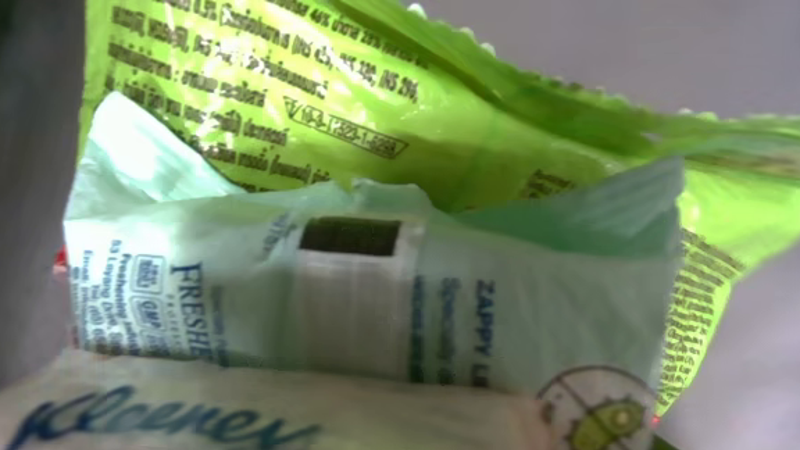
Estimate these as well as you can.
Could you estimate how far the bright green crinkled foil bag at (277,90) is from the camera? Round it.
3 inches.
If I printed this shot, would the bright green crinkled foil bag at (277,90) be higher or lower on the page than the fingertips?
Higher.
